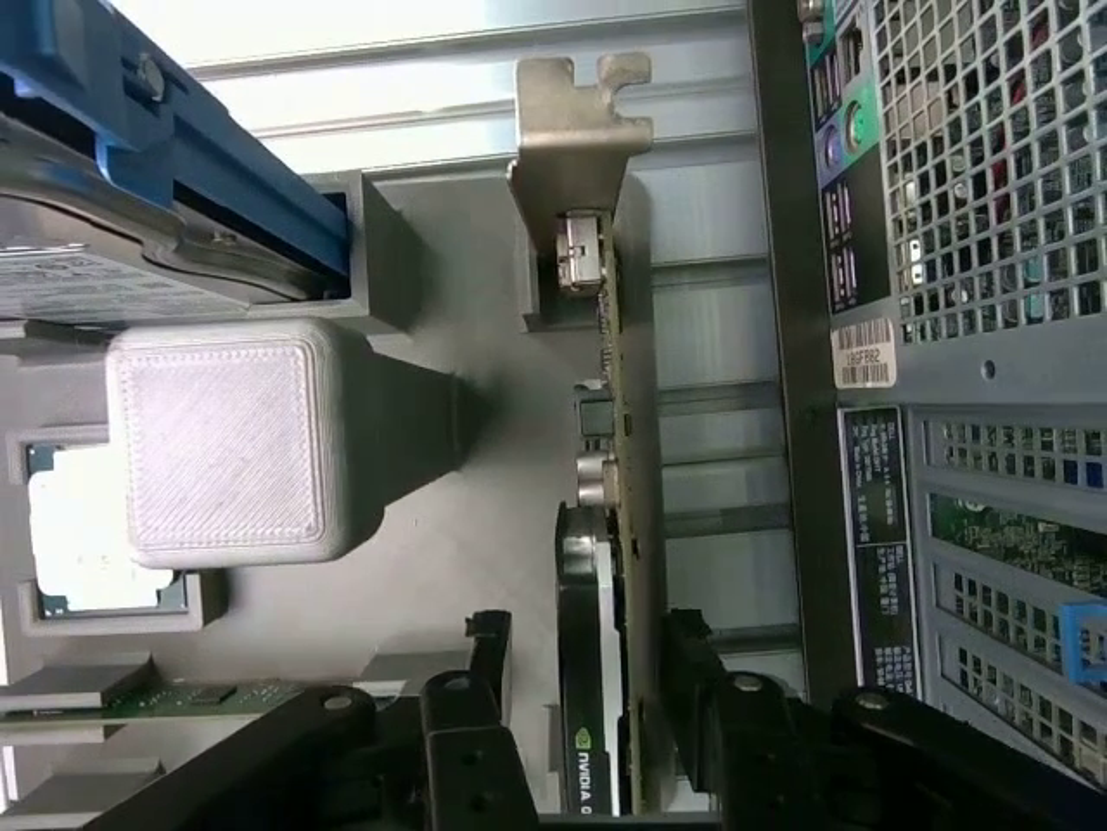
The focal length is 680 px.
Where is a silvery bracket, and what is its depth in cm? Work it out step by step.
Location: (571, 154)
Edges: (517, 156), (641, 153)
Size in the image = √((641 - 517)² + (156 - 153)²) = 124 px
Actual size ≈ 1.8 cm
Depth = focal length × actual size / size in the image = 680 × 1.8 / 124 = 9.9 cm
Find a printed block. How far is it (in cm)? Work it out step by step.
Location: (217, 440)
Edges: (290, 319), (304, 562)
Size in the image = √((304 - 290)² + (562 - 319)²) = 243 px
Actual size ≈ 2.9 cm
Depth = focal length × actual size / size in the image = 680 × 2.9 / 243 = 8.1 cm
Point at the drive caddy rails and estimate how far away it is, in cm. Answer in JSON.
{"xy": [191, 148], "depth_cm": 10.5}
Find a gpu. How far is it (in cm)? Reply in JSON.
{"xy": [597, 657], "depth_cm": 13.7}
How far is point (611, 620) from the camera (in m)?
0.137
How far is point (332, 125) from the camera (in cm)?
22.3
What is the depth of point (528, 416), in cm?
21.9
